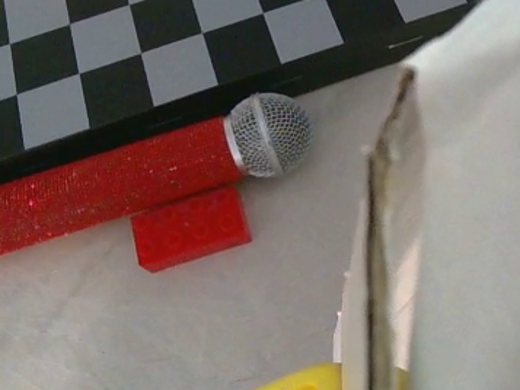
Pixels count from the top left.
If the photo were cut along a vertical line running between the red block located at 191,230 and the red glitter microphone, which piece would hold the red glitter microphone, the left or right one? Left
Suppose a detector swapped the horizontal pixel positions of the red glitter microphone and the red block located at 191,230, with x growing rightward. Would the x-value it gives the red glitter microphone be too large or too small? Too large
